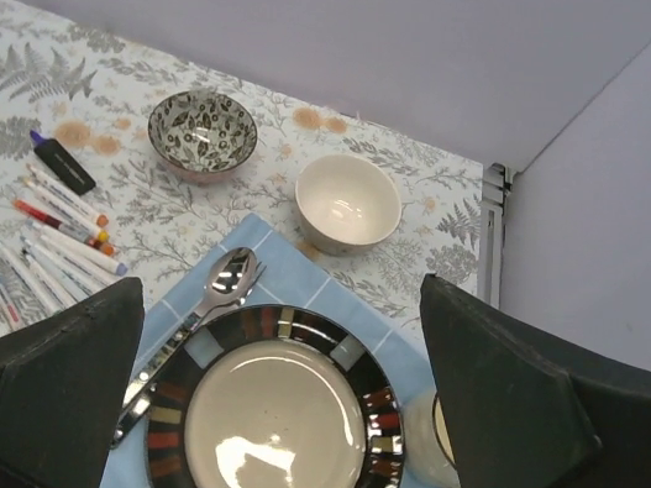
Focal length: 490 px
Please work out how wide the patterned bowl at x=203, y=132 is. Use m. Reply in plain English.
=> The real width of the patterned bowl at x=203, y=132 is roughly 0.108 m.
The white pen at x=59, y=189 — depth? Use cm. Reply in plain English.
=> The white pen at x=59, y=189 has a depth from the camera of 50.7 cm.
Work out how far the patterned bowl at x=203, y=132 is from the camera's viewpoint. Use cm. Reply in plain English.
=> The depth of the patterned bowl at x=203, y=132 is 58.0 cm.
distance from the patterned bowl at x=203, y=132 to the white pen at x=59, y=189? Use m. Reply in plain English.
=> The segment joining the patterned bowl at x=203, y=132 and the white pen at x=59, y=189 has a length of 0.173 m.
